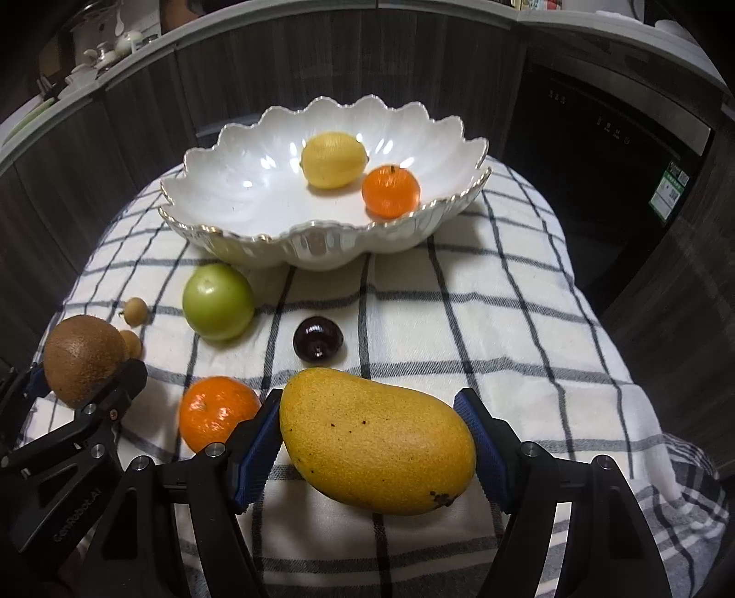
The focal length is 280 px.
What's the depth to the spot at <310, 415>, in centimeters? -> 9.1
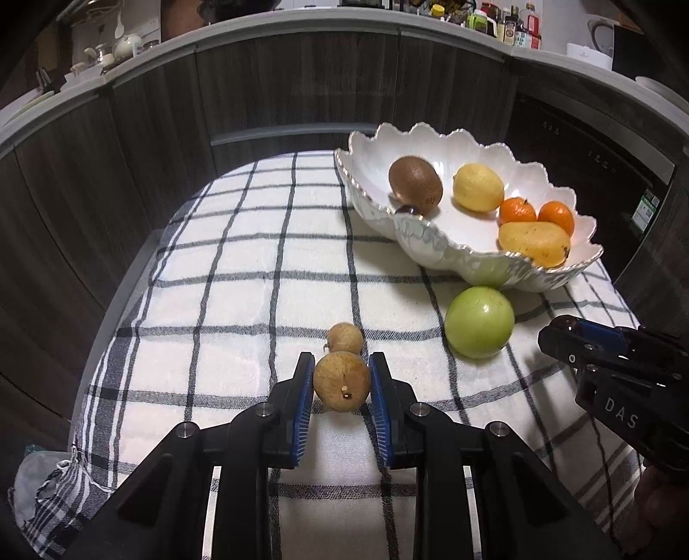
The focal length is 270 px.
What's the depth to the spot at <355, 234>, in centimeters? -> 24.9
